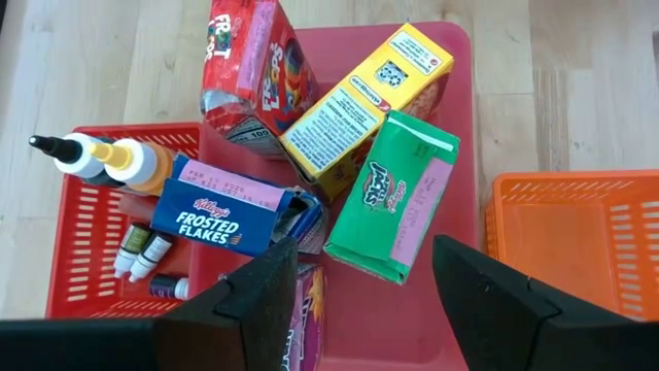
Along the image's vertical axis, the yellow box located at 392,82 is displaced from the green cereal box located at 378,232 in this direction: up.
the pink tray located at 387,329 is the destination; in depth from the camera, the green cereal box located at 378,232 goes farther
In this shot, the vertical image direction of the green cereal box located at 378,232 with respect to the pink tray located at 387,329 is up.
